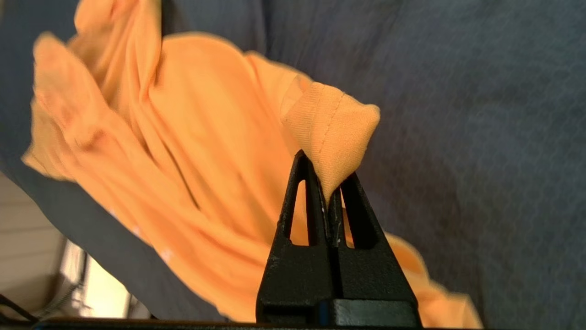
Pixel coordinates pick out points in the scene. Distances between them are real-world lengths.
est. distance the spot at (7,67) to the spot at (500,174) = 28.7 inches
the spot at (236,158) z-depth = 9.6 inches
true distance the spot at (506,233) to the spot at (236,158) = 7.6 inches
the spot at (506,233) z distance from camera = 6.7 inches
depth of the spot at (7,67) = 19.9 inches
